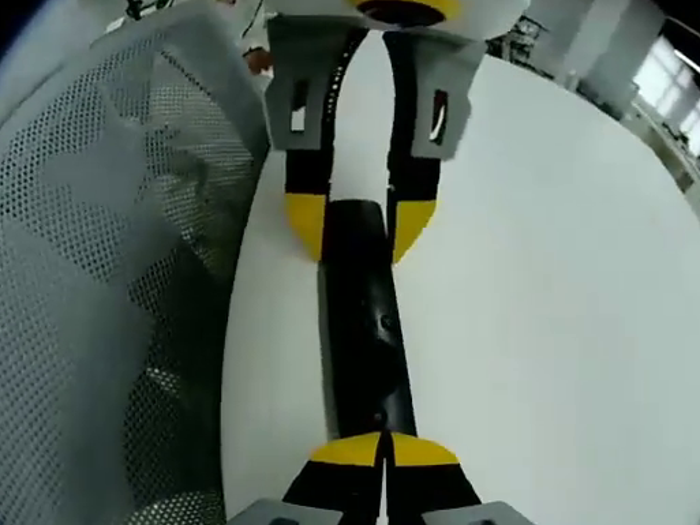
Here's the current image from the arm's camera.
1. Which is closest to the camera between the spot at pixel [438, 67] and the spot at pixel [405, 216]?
the spot at pixel [438, 67]
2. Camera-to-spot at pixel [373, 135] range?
25.8 cm
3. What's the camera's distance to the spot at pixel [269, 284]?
17.3 cm
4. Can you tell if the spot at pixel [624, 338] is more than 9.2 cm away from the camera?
yes
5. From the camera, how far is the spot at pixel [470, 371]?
15.5 cm
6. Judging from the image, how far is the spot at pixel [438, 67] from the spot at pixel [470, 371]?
16.8 cm
